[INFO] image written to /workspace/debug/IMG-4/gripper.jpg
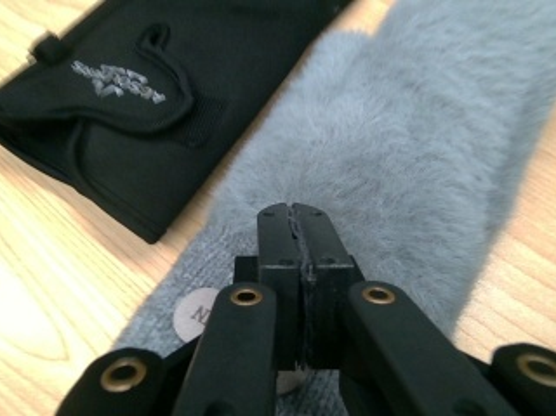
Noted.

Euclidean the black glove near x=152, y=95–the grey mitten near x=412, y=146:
3.9 inches
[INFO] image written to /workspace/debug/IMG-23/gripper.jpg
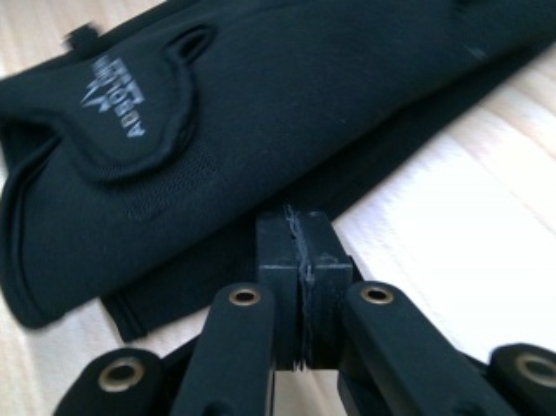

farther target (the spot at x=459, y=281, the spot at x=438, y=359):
the spot at x=459, y=281
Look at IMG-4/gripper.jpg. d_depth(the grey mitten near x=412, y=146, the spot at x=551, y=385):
3.5 inches
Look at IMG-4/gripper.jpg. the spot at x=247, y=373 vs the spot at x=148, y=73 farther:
the spot at x=148, y=73
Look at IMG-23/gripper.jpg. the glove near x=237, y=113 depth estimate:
4.0 inches
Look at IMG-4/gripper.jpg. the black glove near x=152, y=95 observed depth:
5.4 inches
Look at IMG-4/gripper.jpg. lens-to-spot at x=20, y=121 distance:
5.2 inches
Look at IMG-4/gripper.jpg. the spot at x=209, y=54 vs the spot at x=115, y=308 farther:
the spot at x=209, y=54
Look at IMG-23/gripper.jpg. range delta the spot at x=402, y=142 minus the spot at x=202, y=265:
1.2 inches
